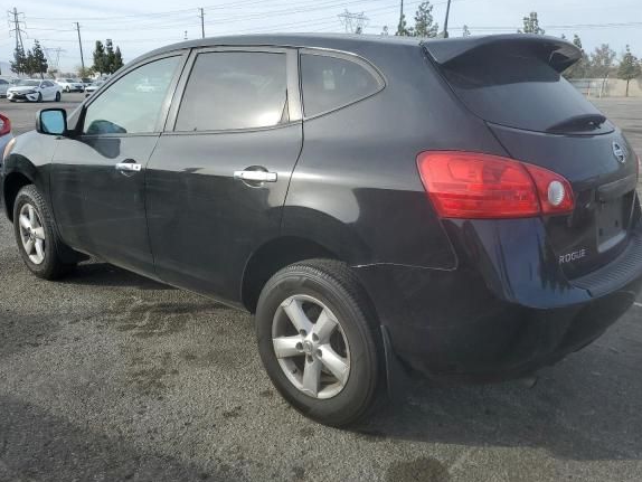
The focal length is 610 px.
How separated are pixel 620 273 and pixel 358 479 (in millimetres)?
1406

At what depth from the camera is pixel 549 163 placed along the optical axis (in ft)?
7.61

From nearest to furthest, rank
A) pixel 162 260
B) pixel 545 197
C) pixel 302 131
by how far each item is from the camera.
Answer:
pixel 545 197 < pixel 302 131 < pixel 162 260

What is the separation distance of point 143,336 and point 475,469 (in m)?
2.13

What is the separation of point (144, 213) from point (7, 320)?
4.24 feet

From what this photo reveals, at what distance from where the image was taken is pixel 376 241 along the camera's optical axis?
237 cm

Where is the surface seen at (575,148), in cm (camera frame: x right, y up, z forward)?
(104, 38, 248)

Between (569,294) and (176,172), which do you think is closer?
(569,294)

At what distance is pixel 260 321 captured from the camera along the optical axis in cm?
287

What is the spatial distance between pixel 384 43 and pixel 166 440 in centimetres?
197

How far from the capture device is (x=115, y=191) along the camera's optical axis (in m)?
3.62

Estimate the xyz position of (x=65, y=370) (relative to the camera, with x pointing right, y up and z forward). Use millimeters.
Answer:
(-1363, -692, 3227)

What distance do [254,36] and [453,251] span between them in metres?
1.69

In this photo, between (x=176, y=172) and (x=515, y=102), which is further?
(x=176, y=172)

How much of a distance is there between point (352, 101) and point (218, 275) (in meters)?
1.14

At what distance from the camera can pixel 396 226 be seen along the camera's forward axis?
2320mm

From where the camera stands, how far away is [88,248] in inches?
160

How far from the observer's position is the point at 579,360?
3.41 metres

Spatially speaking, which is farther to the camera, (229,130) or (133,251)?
(133,251)

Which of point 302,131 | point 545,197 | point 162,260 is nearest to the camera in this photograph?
point 545,197

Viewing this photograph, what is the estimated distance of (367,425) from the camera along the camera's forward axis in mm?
2748

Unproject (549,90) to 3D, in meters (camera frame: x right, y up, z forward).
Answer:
(1.04, 0.69, 2.77)

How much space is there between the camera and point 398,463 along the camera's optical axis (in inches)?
97.8
